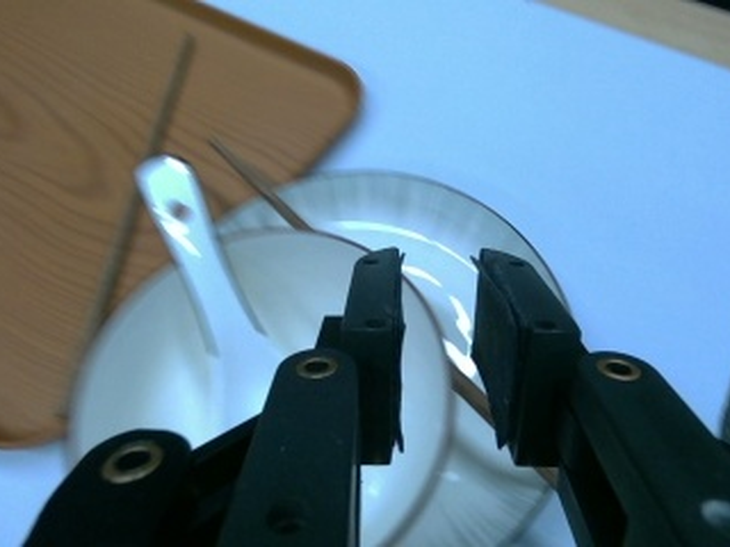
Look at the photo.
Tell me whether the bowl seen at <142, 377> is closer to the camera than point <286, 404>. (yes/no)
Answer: no
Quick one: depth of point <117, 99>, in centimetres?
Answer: Estimated at 31.6 cm.
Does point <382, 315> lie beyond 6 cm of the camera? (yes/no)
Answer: yes
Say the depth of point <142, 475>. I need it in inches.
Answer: The camera is 2.4 in from point <142, 475>.
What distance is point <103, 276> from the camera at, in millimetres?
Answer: Around 256 mm.
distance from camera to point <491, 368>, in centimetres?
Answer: Estimated at 8.9 cm.
